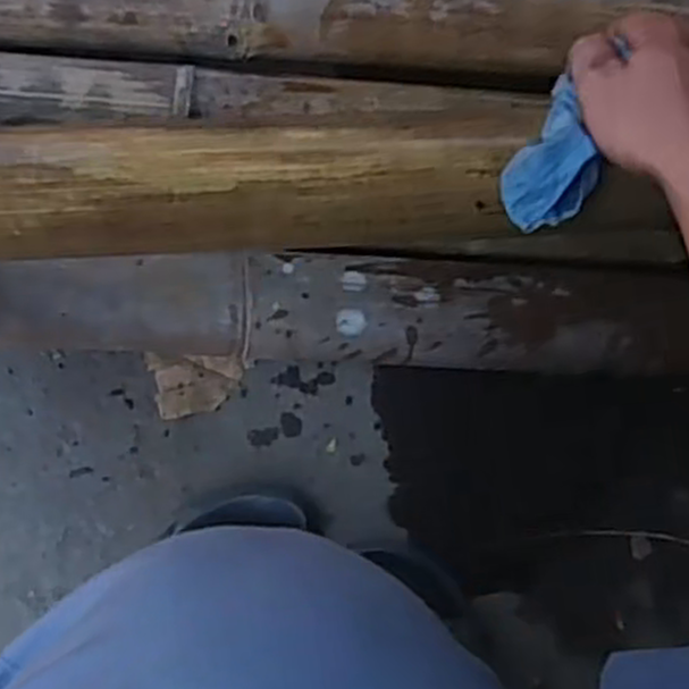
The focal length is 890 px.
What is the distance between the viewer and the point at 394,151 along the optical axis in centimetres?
47.6

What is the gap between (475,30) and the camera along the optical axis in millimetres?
627

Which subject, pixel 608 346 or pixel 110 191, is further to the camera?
pixel 608 346

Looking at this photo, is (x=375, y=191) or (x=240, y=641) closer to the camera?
(x=240, y=641)

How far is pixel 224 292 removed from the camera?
0.57m

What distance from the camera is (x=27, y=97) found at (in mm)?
563

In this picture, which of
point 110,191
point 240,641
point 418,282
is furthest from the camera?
point 418,282

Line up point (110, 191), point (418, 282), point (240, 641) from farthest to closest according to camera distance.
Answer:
point (418, 282) → point (110, 191) → point (240, 641)

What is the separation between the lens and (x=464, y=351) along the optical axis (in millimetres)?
614

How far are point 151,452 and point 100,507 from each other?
54 millimetres

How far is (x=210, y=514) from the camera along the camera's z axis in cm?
62.2

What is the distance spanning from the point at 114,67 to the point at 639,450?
0.48 metres

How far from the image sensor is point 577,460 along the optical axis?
705 millimetres

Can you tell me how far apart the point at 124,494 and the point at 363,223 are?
279mm

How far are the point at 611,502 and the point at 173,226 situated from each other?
426mm

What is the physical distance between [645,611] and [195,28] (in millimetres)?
541

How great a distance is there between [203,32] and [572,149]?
0.872 feet

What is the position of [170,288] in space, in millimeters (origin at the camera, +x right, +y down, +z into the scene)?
(-114, -36, 563)

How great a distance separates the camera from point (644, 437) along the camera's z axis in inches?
27.79

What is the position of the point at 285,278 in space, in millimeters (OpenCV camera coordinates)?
(-41, -43, 580)

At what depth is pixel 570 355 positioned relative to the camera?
0.63 m

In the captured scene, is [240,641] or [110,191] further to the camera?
[110,191]

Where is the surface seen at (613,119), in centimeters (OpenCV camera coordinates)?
(13.0, -11.0, 45.7)
